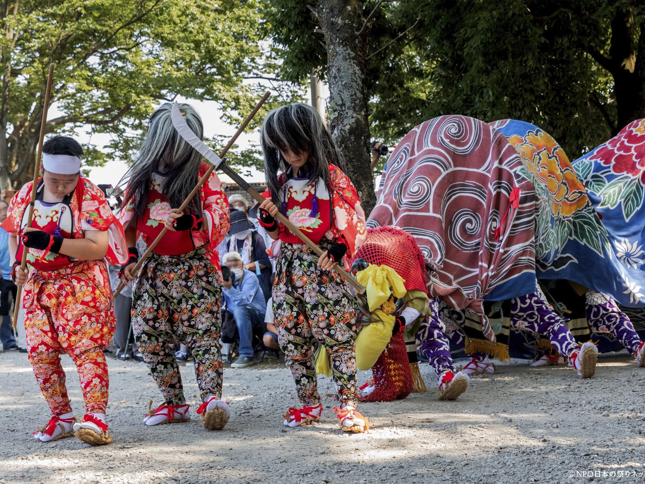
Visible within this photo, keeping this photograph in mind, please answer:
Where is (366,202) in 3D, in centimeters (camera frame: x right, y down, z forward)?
(46, -40, 735)

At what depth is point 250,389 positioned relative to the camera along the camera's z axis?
582 cm

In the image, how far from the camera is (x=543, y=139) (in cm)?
627

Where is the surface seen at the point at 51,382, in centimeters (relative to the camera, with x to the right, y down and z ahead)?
(-152, 79, 399)

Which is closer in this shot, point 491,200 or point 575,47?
point 491,200

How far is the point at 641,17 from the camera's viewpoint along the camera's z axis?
8.12 meters

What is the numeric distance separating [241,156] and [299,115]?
14.5m

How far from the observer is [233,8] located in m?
18.0

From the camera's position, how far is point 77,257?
12.5ft

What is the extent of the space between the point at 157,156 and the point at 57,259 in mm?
808

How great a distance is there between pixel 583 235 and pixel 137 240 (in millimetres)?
3653

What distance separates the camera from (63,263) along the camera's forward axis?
152 inches

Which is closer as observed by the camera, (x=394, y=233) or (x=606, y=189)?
(x=394, y=233)

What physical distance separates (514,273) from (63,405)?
10.9 feet

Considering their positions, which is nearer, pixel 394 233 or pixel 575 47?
pixel 394 233

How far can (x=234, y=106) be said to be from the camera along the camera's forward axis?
17.5 metres

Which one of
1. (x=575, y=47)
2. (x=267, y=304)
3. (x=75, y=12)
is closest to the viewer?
(x=267, y=304)

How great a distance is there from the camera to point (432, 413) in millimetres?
4353

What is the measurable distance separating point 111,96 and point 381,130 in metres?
8.56

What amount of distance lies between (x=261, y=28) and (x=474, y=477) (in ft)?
27.7

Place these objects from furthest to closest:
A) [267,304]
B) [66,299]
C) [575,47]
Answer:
[575,47] → [267,304] → [66,299]

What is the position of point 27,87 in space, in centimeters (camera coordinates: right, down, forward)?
(-695, -363, 1675)

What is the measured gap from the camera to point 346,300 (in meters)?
4.08
